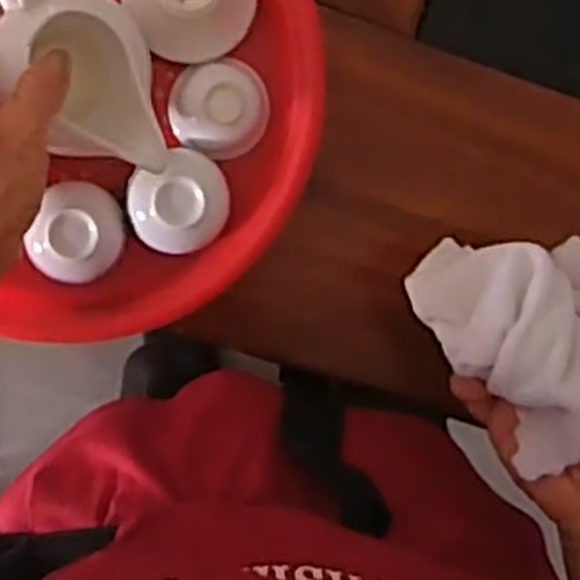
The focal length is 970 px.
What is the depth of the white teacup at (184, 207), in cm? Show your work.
Edge pixels: (179, 147), (179, 255)
Actual span ~ 5.5 cm
Apparent span = 255 - 147 = 108 px
Distance = focal length * actual span / apparent span = 970 * 5.5 / 108 = 49.4 cm
